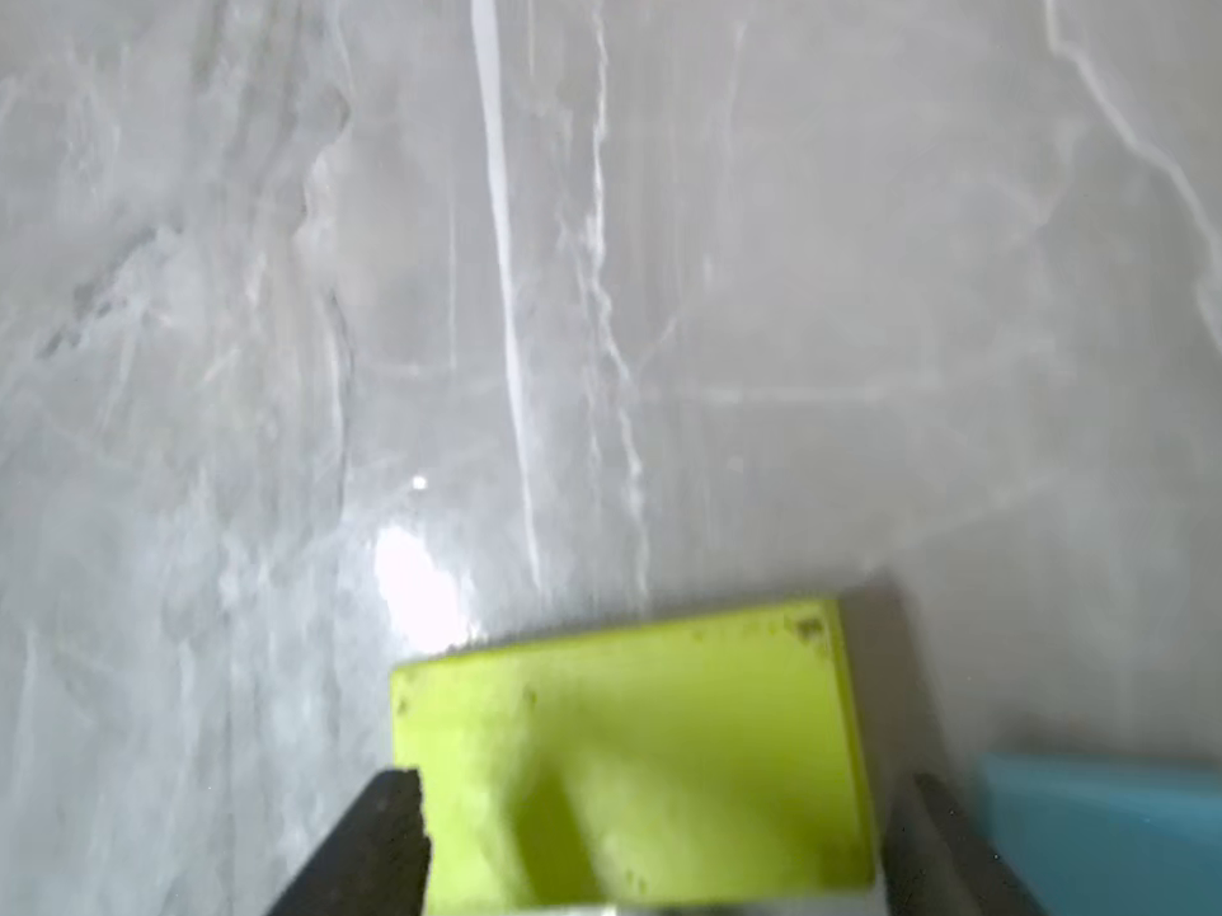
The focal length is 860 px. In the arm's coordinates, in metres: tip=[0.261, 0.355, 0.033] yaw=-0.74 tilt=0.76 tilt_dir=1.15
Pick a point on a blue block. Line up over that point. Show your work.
Blue block: pixel (1145, 882)
Where the gripper would land: (681, 801)
Offset right in the picture ≈ 0.051 m
Offset up in the picture ≈ -0.004 m
Picture right, in the arm's axes = (cos(yaw), sin(yaw)) = (cos(-0.74), sin(-0.74)) = (0.738, -0.674)
Picture up, in the arm's axes = (-sin(yaw), cos(yaw)) = (0.674, 0.738)
Move = offset right · picture right + offset up · picture up = 0.051 · (0.738, -0.674) + (-0.004) · (0.674, 0.738) = (0.035, -0.037) m
Goal = tip + move = (0.261, 0.355) + (0.035, -0.037) = (0.296, 0.318) m
Distance to move = √(0.035² + (-0.037)²) = 0.051 m
Lined up to begin with (within 0.02 m)? 0.051 ≥ 0.02, so no
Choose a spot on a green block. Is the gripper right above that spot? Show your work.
Green block: pixel (629, 764)
Where the gripper would land: (681, 801)
Offset right in the picture ≈ -0.006 m
Offset up in the picture ≈ 0.004 m
Picture right, in the arm's axes = (cos(yaw), sin(yaw)) = (cos(-0.74), sin(-0.74)) = (0.738, -0.674)
Picture up, in the arm's axes = (-sin(yaw), cos(yaw)) = (0.674, 0.738)
Move = offset right · picture right + offset up · picture up = -0.006 · (0.738, -0.674) + 0.004 · (0.674, 0.738) = (-0.002, 0.007) m
Goal = tip + move = (0.261, 0.355) + (-0.002, 0.007) = (0.259, 0.362) m
Distance to move = √((-0.002)² + 0.007²) = 0.007 m
Lined up (within 0.02 m)? 0.007 < 0.02, so yes
